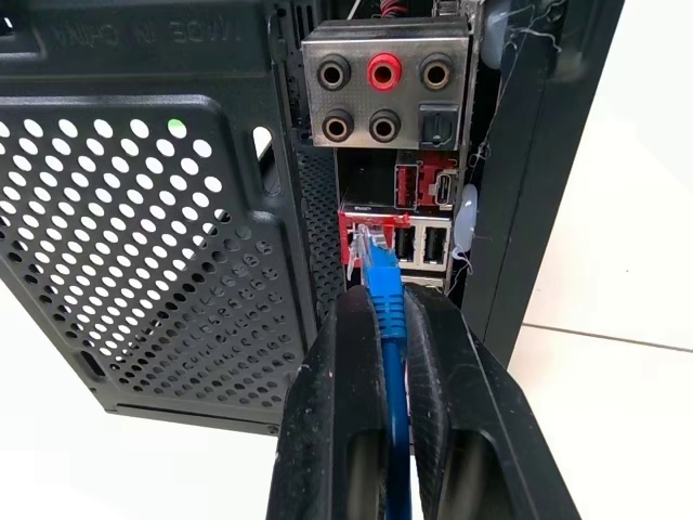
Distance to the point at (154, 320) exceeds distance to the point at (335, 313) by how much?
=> Approx. 8.8 centimetres
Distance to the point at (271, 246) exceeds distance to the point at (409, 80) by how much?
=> Approx. 3.2 centimetres
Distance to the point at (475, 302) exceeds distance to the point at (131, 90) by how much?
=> Approx. 2.6 centimetres
